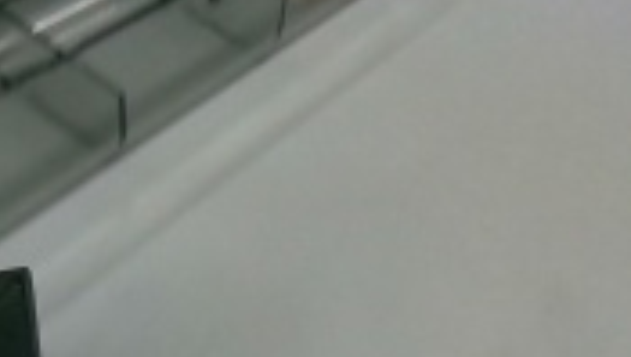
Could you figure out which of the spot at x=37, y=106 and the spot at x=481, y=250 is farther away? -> The spot at x=481, y=250.
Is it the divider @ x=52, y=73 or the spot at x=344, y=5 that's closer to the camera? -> The divider @ x=52, y=73.
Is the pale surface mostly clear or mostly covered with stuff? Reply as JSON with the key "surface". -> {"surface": "mostly clear"}
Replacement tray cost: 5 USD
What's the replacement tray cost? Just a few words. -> 5 USD
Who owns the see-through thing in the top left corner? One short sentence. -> The photo can't tell me who owns it.
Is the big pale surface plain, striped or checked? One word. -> Plain
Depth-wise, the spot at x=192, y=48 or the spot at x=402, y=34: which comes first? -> The spot at x=192, y=48.
